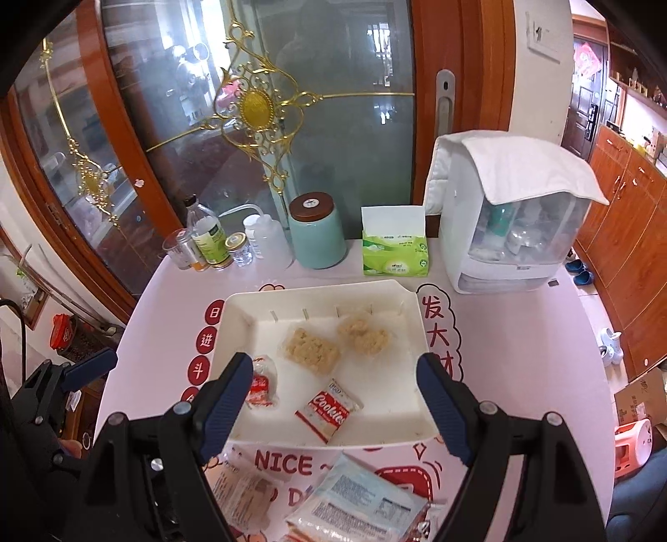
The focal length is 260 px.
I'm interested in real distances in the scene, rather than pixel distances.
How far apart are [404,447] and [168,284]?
0.649m

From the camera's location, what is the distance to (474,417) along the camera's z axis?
0.220ft

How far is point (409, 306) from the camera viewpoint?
396mm

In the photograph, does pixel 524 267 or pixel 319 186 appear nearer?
pixel 524 267

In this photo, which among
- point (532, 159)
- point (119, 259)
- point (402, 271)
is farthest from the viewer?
point (119, 259)

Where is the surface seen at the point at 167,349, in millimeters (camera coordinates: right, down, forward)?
(-361, 134, 453)

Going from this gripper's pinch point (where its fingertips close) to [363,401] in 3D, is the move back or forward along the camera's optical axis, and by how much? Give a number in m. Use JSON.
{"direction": "forward", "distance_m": 0.230}

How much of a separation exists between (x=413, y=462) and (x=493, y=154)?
43.1cm

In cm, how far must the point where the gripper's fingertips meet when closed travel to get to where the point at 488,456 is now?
9.0

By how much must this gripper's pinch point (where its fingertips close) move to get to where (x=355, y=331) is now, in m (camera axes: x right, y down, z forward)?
(0.032, 0.034, 0.269)

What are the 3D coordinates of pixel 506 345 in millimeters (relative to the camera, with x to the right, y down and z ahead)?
(308, 104, 374)

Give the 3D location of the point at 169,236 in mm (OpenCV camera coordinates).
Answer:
(-446, -137, 575)

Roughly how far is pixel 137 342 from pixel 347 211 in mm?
600

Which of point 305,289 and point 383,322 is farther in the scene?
point 383,322

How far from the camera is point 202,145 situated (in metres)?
0.424

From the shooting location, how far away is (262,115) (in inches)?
14.94

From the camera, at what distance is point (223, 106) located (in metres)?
0.359

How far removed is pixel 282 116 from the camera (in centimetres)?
38.7

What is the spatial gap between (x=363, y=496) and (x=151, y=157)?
2.496 ft

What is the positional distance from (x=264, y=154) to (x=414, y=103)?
1.006 ft

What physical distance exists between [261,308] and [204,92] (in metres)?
0.438

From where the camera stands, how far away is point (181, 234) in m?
0.514

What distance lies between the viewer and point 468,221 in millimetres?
331

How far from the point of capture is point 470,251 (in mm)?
362

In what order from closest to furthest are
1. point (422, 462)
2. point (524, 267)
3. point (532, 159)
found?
point (532, 159) < point (422, 462) < point (524, 267)

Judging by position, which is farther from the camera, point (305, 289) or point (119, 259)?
point (119, 259)

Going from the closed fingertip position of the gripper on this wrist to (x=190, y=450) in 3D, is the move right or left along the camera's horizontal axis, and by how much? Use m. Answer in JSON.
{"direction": "left", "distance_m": 0.042}
